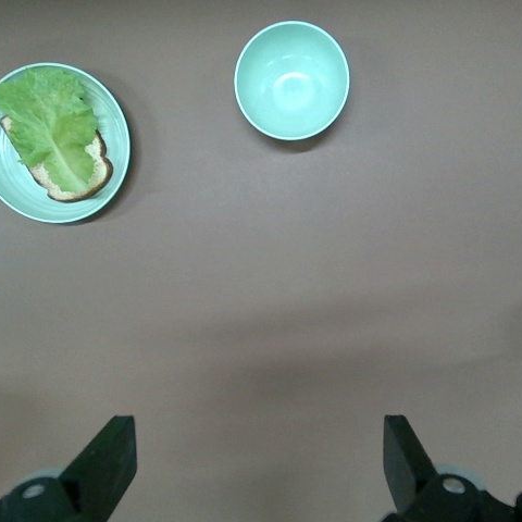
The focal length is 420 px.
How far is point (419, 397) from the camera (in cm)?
57.9
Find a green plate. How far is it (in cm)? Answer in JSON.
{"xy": [7, 176], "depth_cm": 54.4}
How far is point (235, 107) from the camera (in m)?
0.541
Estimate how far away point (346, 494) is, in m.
0.597
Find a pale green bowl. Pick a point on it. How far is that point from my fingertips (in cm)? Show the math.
Where the fingertips would meet: at (260, 425), depth ≈ 16.4 cm
Pale green bowl: at (291, 70), depth ≈ 52.0 cm
Ahead = object depth − fingertip depth = 52.0 − 16.4 = 35.6 cm
Right of the fingertips ≈ 1.6 cm
Down from the fingertips ≈ -30.5 cm
Straight-line distance = √(ahead² + right² + down²) = √(35.6² + 1.6² + (-30.5)²) = 46.9 cm
